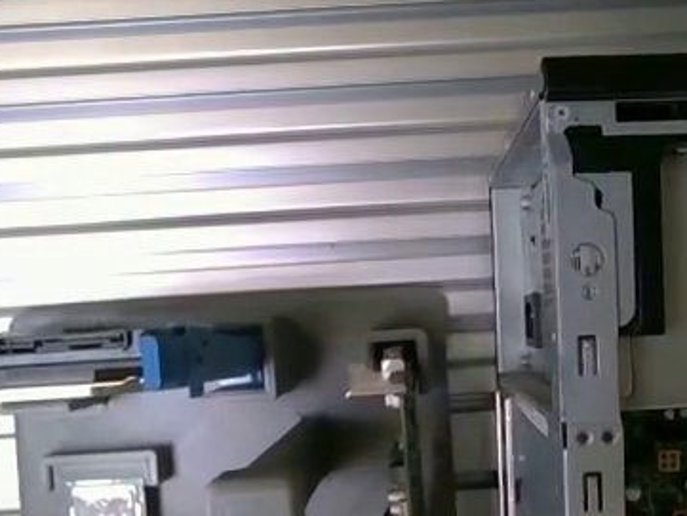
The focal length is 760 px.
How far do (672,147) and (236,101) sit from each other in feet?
0.788

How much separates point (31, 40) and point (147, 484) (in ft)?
0.758

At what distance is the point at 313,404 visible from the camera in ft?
1.221

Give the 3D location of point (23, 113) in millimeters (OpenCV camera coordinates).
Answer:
(-160, -72, 407)

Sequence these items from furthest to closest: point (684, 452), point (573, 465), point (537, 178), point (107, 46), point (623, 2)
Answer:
point (107, 46) → point (623, 2) → point (684, 452) → point (537, 178) → point (573, 465)

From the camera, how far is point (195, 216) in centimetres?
39.3

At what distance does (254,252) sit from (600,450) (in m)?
0.229

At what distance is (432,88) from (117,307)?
19.4 cm

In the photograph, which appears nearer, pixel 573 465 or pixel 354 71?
pixel 573 465

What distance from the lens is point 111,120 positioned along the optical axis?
402 mm

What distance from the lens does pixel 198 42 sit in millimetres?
400

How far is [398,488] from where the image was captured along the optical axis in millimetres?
297

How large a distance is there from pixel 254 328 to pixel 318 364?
0.049 meters

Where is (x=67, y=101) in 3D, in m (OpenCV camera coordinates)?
(-0.138, -0.078, 0.405)

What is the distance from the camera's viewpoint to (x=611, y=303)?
0.201m

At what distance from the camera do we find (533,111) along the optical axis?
0.755 feet

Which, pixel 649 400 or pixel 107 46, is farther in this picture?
pixel 107 46

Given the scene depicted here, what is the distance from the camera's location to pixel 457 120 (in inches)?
15.06

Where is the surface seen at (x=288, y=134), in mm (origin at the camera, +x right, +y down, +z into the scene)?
(-27, -61, 392)

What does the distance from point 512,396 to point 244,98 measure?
0.204 metres

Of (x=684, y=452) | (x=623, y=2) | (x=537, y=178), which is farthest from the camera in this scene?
(x=623, y=2)

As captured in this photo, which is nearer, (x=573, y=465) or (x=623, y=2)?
(x=573, y=465)

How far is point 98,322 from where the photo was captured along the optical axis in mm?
393
